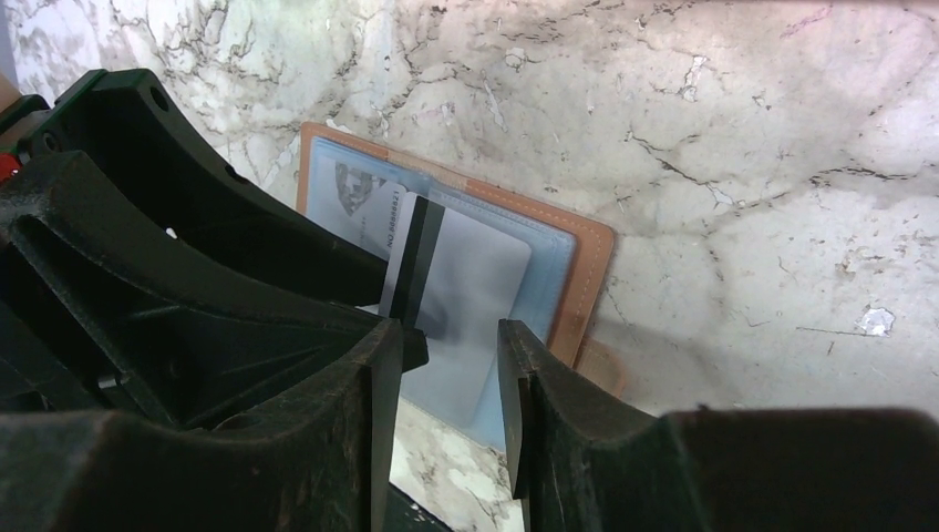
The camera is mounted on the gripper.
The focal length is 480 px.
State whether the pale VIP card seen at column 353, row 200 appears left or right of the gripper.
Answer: left
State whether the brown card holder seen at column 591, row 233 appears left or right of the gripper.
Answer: right
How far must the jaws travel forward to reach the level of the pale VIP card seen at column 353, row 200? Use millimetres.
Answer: around 81 mm
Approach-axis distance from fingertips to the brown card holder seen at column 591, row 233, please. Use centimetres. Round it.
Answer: around 3 cm
